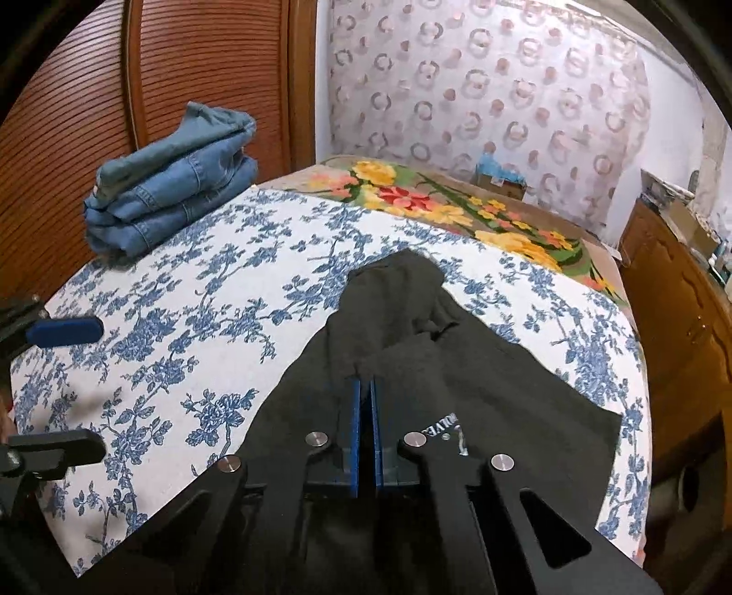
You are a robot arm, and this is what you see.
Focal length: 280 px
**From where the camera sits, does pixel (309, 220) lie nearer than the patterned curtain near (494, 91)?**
Yes

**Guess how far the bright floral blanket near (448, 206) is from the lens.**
Approximately 0.937m

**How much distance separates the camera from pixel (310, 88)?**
Approximately 1.607m

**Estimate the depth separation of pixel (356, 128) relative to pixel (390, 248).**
Approximately 1.643m

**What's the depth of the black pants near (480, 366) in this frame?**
Approximately 0.142m

